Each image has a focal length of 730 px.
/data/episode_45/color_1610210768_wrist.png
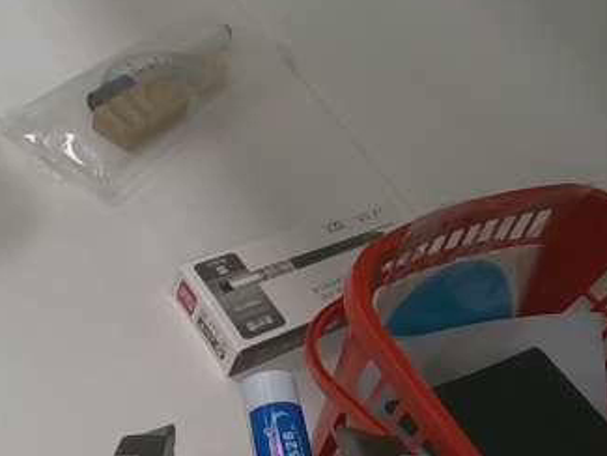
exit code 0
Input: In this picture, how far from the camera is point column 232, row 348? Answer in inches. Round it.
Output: 13 inches
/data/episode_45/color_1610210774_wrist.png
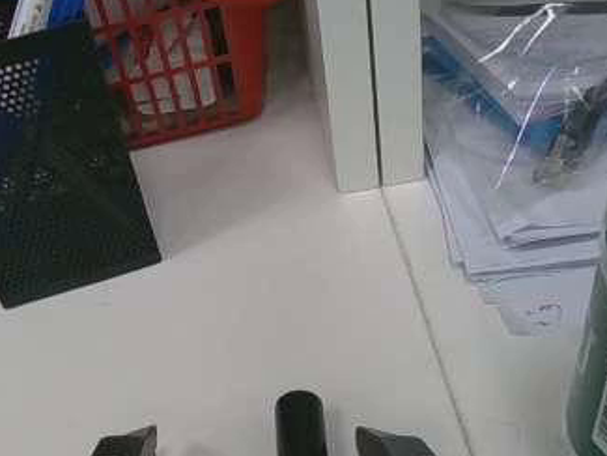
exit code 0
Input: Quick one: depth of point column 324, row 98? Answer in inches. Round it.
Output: 13 inches
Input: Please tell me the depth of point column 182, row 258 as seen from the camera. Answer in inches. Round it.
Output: 12 inches
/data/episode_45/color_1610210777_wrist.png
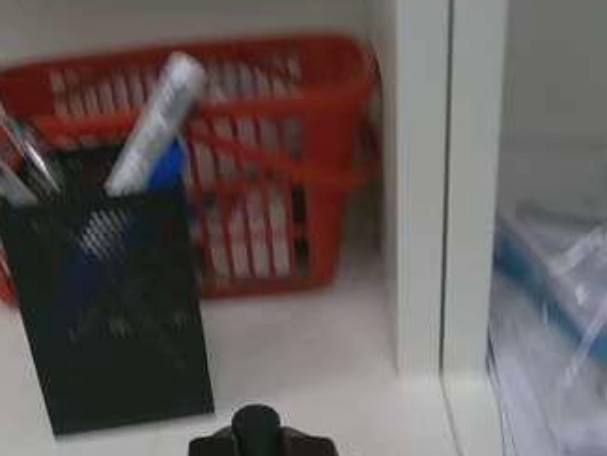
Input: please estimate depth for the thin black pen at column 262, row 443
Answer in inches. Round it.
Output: 8 inches
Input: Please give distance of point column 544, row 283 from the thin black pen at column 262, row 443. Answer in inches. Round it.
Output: 7 inches
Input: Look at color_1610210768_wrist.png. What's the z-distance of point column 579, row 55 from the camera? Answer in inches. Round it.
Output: 15 inches
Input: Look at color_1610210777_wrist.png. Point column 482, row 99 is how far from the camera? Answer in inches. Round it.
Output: 11 inches
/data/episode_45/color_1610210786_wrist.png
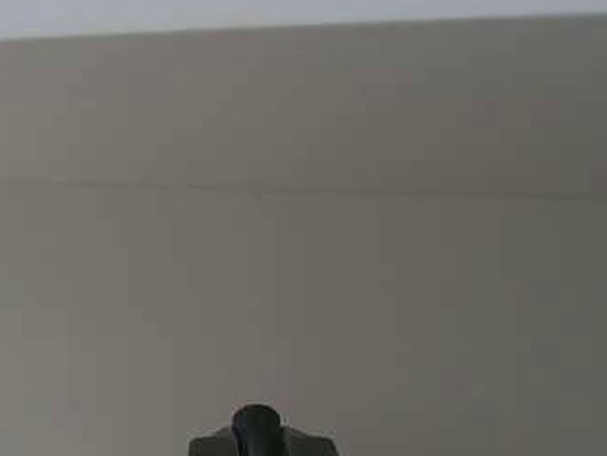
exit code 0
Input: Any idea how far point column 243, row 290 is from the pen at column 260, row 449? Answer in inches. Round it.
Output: 9 inches
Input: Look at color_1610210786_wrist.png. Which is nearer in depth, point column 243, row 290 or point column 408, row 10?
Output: Point column 408, row 10
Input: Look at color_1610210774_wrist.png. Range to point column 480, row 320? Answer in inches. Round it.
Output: 10 inches
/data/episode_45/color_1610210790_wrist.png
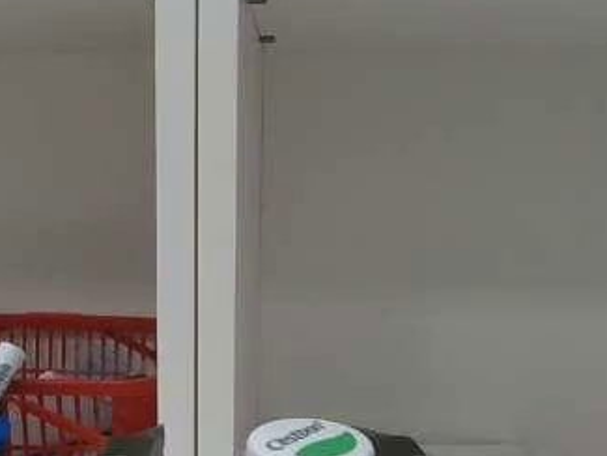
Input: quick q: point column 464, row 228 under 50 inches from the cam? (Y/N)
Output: Y
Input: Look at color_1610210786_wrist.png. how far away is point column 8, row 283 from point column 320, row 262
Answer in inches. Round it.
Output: 8 inches
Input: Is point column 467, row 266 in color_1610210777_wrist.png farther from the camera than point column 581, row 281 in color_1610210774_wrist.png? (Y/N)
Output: Y
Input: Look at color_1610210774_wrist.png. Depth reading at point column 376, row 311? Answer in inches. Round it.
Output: 11 inches
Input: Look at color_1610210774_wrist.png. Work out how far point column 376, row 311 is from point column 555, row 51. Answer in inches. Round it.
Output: 5 inches
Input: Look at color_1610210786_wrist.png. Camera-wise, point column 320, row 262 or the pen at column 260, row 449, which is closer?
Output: The pen at column 260, row 449
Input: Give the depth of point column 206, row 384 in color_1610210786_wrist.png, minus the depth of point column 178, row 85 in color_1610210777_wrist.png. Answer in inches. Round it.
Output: 4 inches
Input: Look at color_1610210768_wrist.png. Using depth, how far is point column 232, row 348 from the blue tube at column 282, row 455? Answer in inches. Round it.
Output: 6 inches
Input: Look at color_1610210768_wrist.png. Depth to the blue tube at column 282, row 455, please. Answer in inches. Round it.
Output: 8 inches
